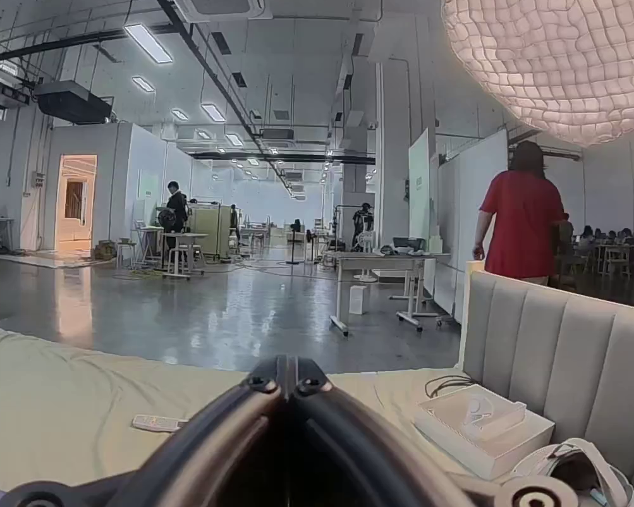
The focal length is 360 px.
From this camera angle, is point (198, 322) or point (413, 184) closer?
point (198, 322)

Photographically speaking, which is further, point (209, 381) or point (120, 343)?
point (120, 343)

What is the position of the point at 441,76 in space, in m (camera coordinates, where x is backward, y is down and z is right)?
(-6.287, -3.400, 2.537)

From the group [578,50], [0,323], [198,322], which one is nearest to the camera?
[578,50]

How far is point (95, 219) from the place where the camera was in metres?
6.522

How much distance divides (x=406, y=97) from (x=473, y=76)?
554.9cm

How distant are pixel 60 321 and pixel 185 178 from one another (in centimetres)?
508.3

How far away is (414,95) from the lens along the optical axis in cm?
609.3

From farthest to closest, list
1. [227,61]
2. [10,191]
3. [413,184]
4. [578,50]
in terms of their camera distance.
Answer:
[227,61]
[10,191]
[413,184]
[578,50]

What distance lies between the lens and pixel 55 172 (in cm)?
632.5

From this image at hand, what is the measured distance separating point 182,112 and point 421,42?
5.388 metres

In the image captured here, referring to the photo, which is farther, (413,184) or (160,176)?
(160,176)

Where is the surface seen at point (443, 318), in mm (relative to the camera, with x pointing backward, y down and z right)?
(-3832, 741, 1399)

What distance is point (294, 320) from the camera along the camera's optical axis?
376.3cm

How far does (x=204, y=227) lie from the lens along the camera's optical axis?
22.573 ft

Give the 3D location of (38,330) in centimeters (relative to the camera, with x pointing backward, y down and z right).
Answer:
(-236.2, 72.3, -227.8)

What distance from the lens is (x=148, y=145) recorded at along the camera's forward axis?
6.941 meters

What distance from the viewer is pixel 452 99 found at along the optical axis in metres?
6.357

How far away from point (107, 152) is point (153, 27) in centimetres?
349.3

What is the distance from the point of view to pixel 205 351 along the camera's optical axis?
2.654 metres

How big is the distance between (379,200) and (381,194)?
152 mm

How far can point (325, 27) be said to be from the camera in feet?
20.539

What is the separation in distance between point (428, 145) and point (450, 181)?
512mm
